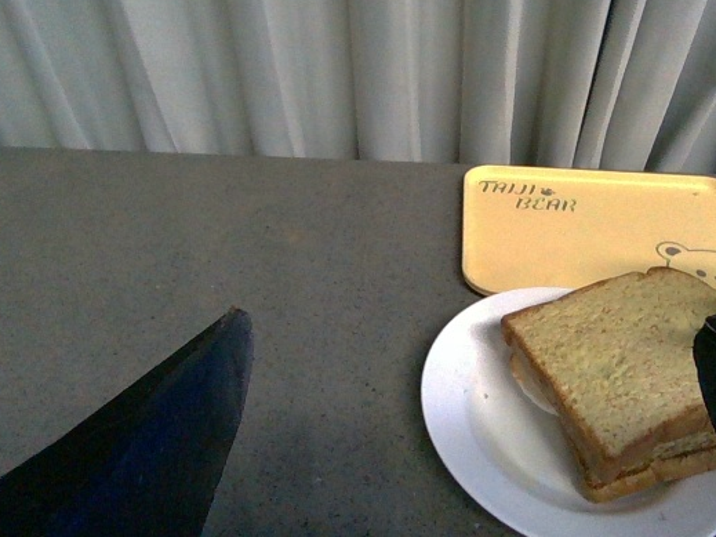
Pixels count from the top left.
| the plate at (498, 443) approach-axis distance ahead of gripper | 15.1 cm |
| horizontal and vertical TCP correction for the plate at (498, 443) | right: 4.1 cm; down: 23.1 cm |
